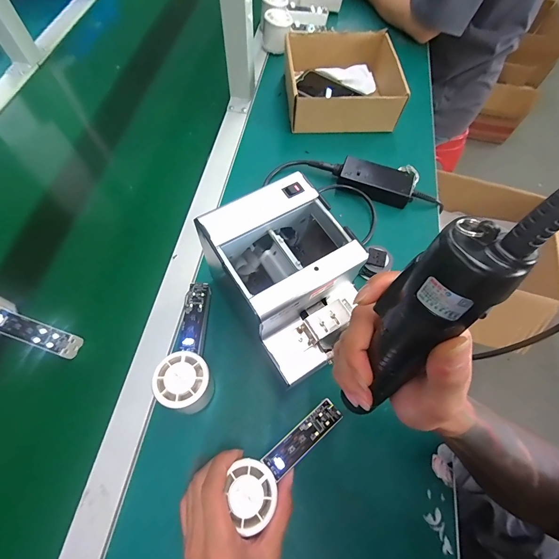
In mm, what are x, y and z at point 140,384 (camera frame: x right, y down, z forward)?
(-165, 124, 369)

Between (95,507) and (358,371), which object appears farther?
(95,507)

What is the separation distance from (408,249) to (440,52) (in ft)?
1.885

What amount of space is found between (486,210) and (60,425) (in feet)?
3.962

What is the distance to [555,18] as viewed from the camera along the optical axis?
180.9 centimetres

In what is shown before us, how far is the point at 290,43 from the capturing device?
0.609m

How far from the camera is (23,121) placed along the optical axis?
0.758 m

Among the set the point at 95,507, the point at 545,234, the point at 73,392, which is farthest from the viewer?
the point at 73,392

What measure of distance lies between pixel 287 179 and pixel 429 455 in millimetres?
348

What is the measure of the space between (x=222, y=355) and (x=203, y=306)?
0.066 metres

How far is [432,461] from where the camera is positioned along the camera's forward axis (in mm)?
353

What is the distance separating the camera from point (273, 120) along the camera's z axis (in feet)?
1.914

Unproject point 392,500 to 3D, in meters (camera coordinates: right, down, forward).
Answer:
(0.125, 0.244, 0.343)

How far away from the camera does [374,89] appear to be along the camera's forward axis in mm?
625

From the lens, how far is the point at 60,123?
0.738m

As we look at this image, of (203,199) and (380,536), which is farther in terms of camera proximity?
(203,199)

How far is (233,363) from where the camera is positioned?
15.10 inches

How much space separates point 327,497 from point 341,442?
0.058 m

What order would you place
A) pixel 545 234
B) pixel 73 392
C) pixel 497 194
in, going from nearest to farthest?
pixel 545 234 → pixel 73 392 → pixel 497 194

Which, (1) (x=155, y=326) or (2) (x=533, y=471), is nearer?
(2) (x=533, y=471)

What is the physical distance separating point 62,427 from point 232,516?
0.309 m

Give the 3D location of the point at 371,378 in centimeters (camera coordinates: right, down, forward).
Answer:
(6.4, 6.9, 21.6)

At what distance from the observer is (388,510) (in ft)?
1.112
